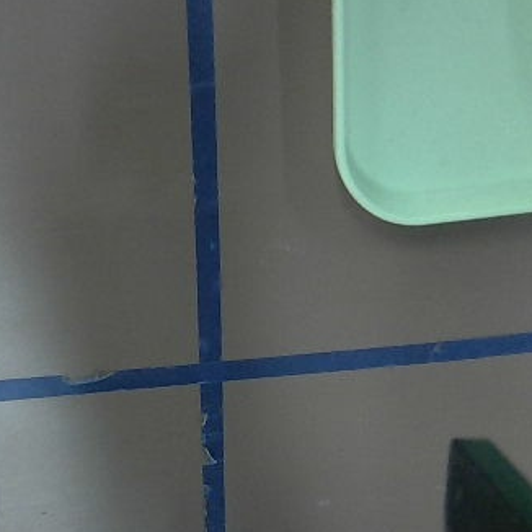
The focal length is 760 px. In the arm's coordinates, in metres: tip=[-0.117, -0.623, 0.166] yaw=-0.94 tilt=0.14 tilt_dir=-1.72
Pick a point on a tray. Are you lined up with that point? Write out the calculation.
Tray: at (501, 25)
Spot straight below the gripper: (159, 253)
Error right in the picture: about 0.135 m
Error up in the picture: about 0.086 m
Picture right, in the arm's axes = (cos(yaw), sin(yaw)) = (cos(-0.94), sin(-0.94)) = (0.590, -0.808)
Picture up, in the arm's axes = (-sin(yaw), cos(yaw)) = (0.808, 0.590)
Move = error right * picture right + error up * picture up = 0.135 * (0.590, -0.808) + 0.086 * (0.808, 0.590) = (0.149, -0.058) m
Target = tip + move = (-0.117, -0.623) + (0.149, -0.058) = (0.032, -0.681) m
Distance to move = sqrt(0.149^2 + (-0.058)^2) = 0.160 m
Lined up (within 0.02 m)? 0.160 >= 0.02, so no
